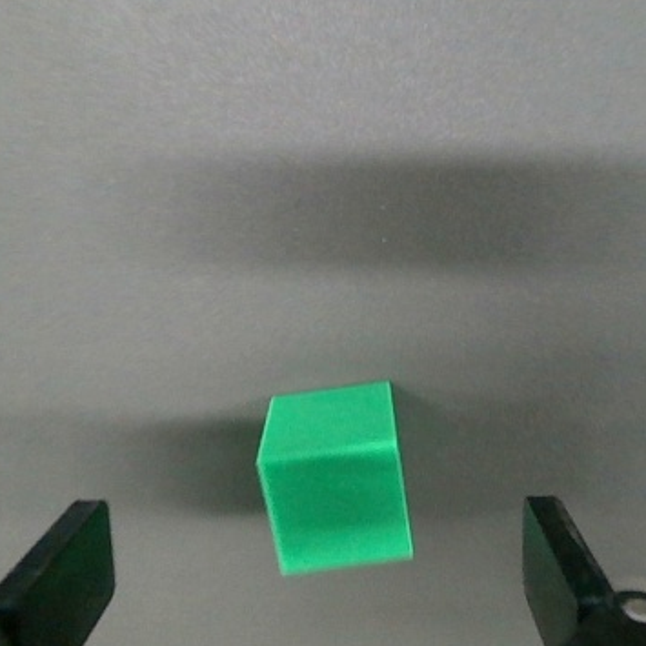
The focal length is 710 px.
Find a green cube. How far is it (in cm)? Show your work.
Pixel: (328, 457)
Edge pixels: (319, 392), (343, 567)
Apparent size = sqrt((343 - 319)**2 + (567 - 392)**2) = 177 px
Real size ~ 4.6 cm
Depth = focal length * real size / apparent size = 710 * 4.6 / 177 = 18.5 cm
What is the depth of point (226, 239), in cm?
18.9
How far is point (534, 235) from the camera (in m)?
0.190
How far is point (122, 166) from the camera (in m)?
0.182
